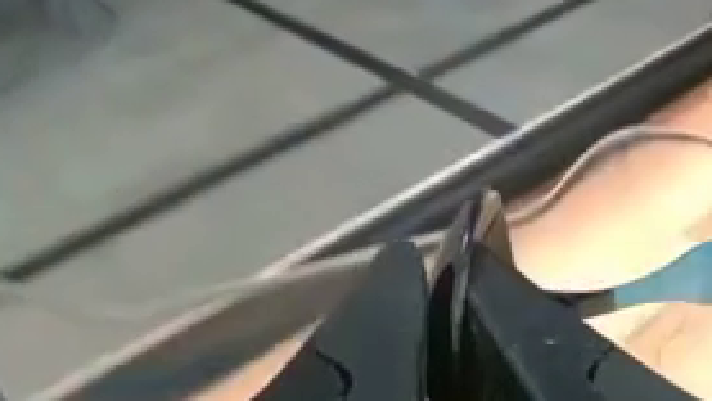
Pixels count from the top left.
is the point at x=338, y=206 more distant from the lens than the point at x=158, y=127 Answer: No.
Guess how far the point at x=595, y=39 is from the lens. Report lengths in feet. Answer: 8.1
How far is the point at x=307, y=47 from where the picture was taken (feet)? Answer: 8.9
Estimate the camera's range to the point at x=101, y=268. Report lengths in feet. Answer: 6.2
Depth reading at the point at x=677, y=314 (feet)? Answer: 1.1
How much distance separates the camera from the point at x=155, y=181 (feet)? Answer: 7.1
